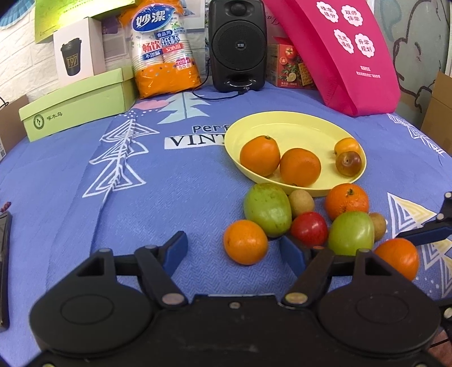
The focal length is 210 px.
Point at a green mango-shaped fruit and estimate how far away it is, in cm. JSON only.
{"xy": [265, 203], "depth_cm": 16.2}
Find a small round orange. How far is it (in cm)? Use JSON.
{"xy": [245, 242], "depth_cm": 14.0}
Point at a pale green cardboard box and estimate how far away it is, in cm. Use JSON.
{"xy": [96, 97], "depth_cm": 32.6}
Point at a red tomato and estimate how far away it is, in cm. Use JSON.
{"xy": [310, 227], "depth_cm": 14.5}
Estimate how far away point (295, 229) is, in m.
0.150
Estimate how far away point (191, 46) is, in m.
0.459
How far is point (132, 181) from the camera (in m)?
0.214
